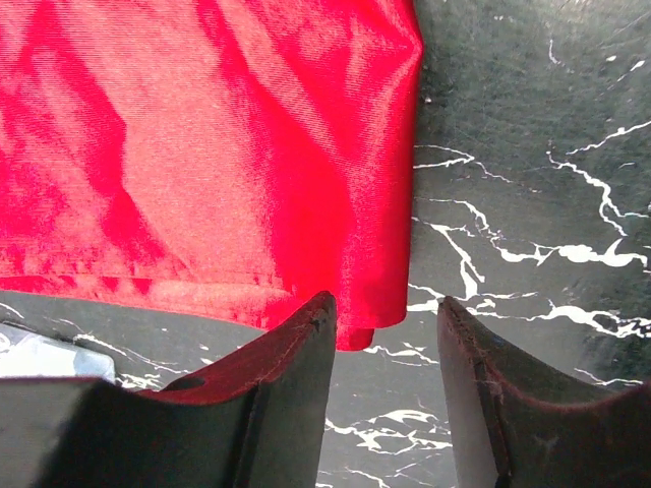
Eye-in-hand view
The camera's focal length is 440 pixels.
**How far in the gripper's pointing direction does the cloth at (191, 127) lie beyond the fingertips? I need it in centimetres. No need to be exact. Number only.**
6

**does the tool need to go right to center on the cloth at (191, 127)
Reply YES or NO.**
NO

